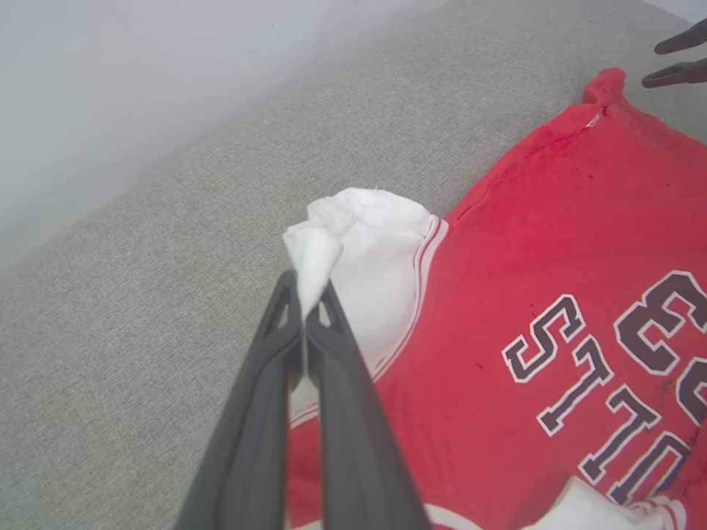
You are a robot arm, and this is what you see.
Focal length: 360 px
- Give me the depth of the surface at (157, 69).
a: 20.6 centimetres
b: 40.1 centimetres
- b
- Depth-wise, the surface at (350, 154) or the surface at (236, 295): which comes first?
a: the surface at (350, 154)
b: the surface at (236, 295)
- b
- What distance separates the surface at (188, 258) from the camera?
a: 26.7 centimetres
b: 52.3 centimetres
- a
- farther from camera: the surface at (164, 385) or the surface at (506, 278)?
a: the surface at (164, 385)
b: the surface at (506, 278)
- b
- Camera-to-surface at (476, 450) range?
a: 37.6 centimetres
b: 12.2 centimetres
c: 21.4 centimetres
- c
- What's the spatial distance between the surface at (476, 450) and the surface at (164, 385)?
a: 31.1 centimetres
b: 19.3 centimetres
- b
